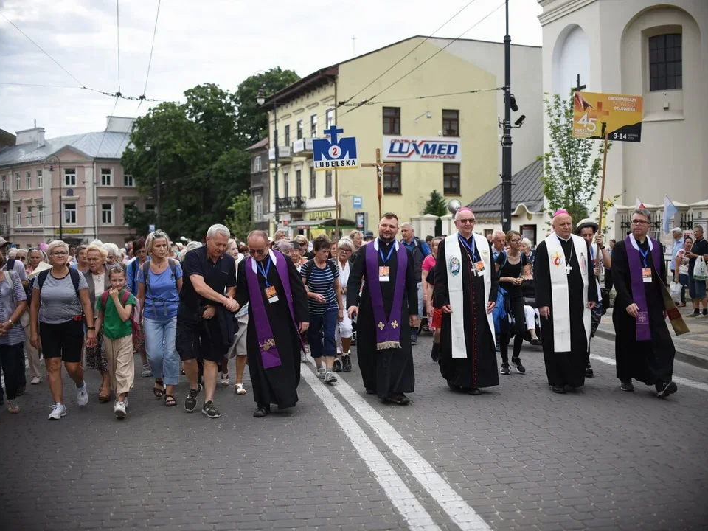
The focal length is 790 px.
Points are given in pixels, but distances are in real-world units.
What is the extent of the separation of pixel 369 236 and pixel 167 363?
335 inches

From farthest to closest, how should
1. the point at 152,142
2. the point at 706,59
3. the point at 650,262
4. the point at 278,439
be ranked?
the point at 152,142 > the point at 706,59 > the point at 650,262 > the point at 278,439

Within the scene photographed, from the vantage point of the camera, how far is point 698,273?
51.3 feet

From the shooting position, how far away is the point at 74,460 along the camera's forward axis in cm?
624

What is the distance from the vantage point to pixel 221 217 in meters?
64.7

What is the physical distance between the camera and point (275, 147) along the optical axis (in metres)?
41.2

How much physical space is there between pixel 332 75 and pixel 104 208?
40.6 metres

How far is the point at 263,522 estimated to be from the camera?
4.67 meters

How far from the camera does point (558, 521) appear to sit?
14.9 ft

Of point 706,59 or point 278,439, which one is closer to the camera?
point 278,439

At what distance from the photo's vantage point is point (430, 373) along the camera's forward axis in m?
10.1

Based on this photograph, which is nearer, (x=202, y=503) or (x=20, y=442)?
(x=202, y=503)

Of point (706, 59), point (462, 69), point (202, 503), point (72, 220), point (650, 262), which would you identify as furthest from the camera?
point (72, 220)

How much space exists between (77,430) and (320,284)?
3.75 m

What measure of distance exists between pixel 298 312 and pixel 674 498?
4.14 metres

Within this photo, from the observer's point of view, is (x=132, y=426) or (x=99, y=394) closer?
(x=132, y=426)

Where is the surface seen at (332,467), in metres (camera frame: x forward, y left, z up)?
(5.78, 0.15, -1.48)

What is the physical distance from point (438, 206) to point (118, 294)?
33.8 metres

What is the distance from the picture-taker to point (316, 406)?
807 cm

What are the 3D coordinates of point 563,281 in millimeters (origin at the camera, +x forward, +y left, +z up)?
(8705, -2319, -175)

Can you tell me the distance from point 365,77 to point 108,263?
112 ft

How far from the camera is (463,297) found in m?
8.71

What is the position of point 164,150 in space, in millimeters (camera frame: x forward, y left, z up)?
(60852, 14514, 8803)
